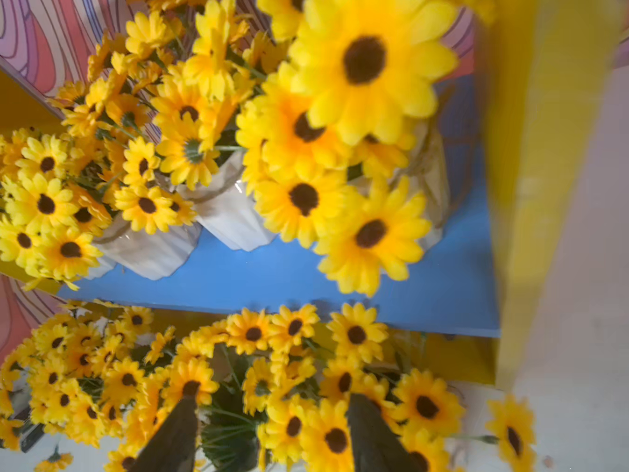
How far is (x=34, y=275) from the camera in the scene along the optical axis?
0.193 metres

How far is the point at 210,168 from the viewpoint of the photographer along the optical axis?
174 millimetres

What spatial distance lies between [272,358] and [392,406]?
0.266ft

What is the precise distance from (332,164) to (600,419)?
29.2cm

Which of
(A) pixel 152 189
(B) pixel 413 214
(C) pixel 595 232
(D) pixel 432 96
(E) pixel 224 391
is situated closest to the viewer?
(D) pixel 432 96

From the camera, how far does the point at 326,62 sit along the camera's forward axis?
86 mm

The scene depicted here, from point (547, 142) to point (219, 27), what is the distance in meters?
0.118

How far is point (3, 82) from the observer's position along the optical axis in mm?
342

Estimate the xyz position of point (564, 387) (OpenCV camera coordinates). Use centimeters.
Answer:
(19.4, 11.1, 27.5)

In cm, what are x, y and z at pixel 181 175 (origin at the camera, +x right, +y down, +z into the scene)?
(-7.2, -3.1, 16.1)

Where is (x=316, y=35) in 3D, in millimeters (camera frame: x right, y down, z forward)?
(0, -50, 84)

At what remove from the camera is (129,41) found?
17.6 cm

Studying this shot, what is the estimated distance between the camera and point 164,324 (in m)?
0.348

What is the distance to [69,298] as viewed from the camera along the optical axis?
373mm

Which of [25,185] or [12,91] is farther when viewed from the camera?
[12,91]

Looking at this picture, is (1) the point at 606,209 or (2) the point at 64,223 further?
(1) the point at 606,209

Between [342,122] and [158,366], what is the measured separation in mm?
288

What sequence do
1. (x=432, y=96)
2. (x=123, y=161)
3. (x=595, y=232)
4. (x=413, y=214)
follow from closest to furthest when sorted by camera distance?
1. (x=432, y=96)
2. (x=413, y=214)
3. (x=123, y=161)
4. (x=595, y=232)

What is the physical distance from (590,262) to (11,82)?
26.00 inches

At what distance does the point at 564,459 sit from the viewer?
0.255 m

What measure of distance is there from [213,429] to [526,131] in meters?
0.262

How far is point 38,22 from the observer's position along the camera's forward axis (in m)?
0.499

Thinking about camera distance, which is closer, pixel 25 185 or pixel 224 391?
pixel 25 185
